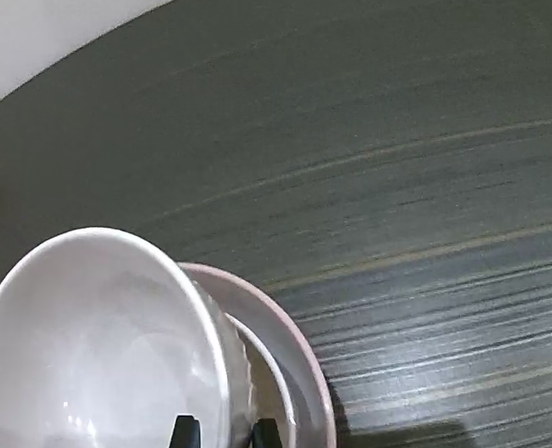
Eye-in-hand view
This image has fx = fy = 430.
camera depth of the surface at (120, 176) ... 31.3 cm
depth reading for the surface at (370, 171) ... 24.7 cm
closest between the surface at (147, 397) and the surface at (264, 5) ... The surface at (147, 397)
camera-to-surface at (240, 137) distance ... 29.1 cm
